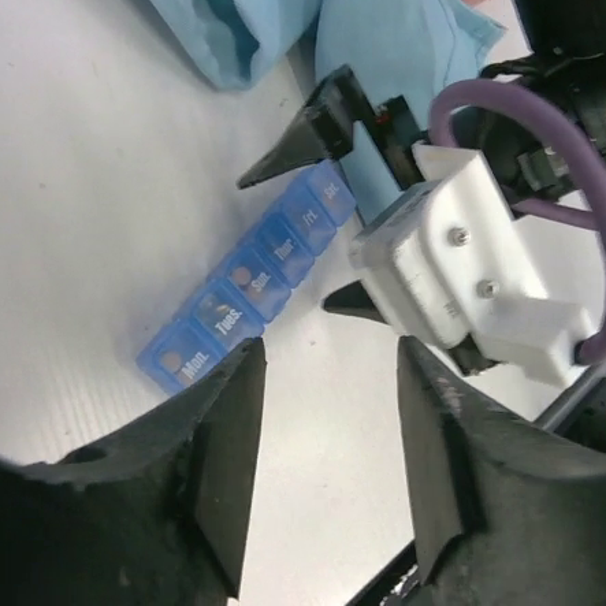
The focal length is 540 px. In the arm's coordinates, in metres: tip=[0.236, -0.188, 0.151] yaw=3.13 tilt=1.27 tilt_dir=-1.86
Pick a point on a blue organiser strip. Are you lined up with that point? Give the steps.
Blue organiser strip: pixel (244, 294)
Where the gripper would land, going straight down: (132, 384)
Gap right in the image: about 0.046 m
Gap up in the image: about 0.047 m
Image right, in the arm's axes = (cos(yaw), sin(yaw)) = (cos(3.13), sin(3.13)) = (-1.000, 0.012)
Image up, in the arm's axes = (-sin(yaw), cos(yaw)) = (-0.012, -1.000)
Move = gap right * image right + gap up * image up = 0.046 * (-1.000, 0.012) + 0.047 * (-0.012, -1.000) = (-0.047, -0.046) m
Target = tip + move = (0.236, -0.188) + (-0.047, -0.046) = (0.189, -0.234) m
Length of the move = sqrt((-0.047)^2 + (-0.046)^2) = 0.066 m
Lined up (within 0.02 m)? 0.066 >= 0.02, so no
